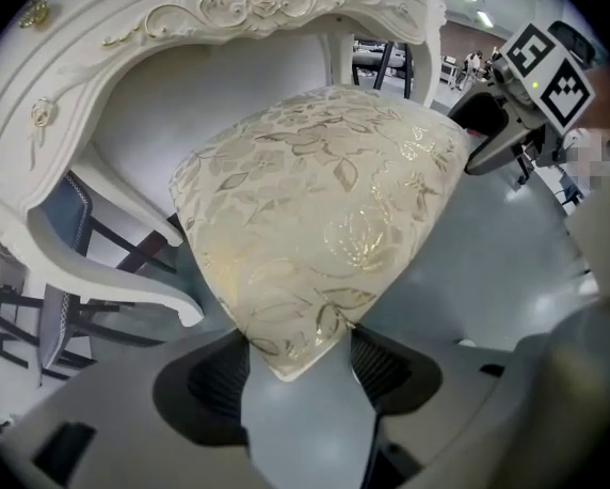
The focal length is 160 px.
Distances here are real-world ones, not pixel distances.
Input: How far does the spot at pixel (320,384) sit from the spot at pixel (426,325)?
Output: about 325 millimeters
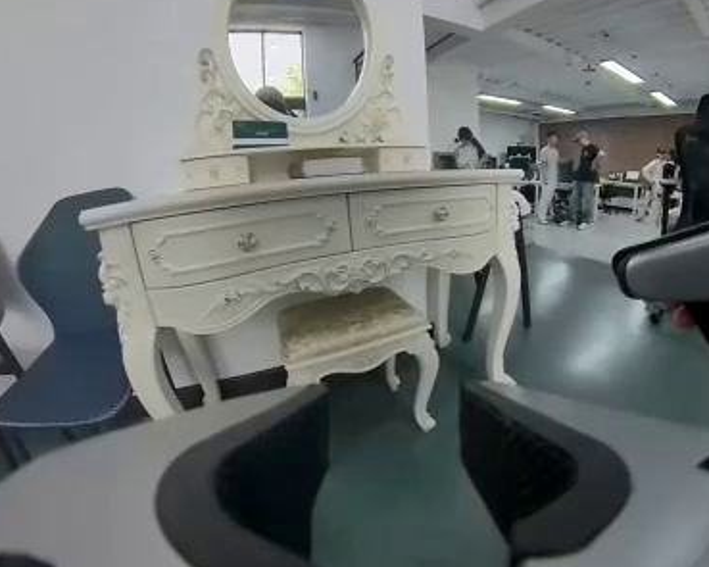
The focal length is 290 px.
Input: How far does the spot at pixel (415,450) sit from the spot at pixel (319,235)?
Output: about 656 millimeters
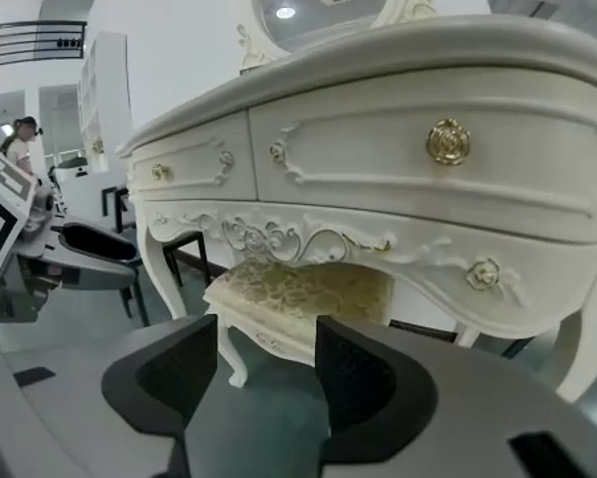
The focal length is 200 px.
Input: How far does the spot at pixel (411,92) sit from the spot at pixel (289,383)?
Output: about 720 millimeters
